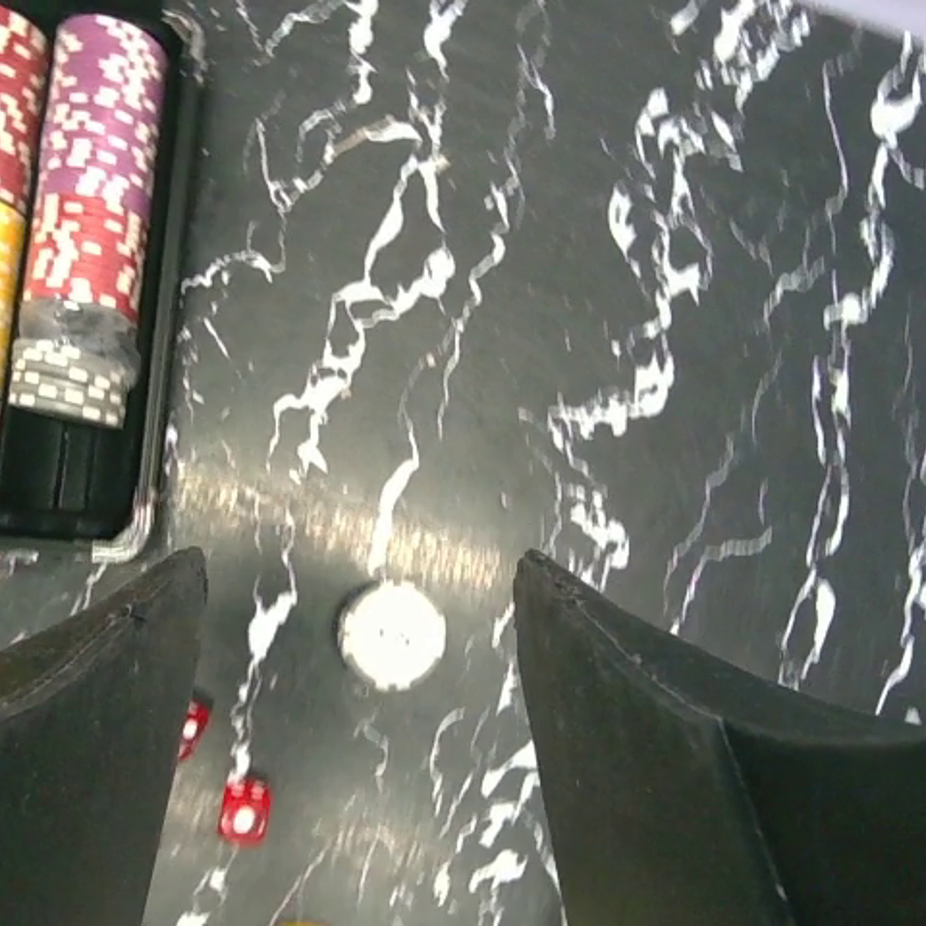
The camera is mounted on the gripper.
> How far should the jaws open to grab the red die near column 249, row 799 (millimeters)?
17 mm
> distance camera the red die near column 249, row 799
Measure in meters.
0.281 m
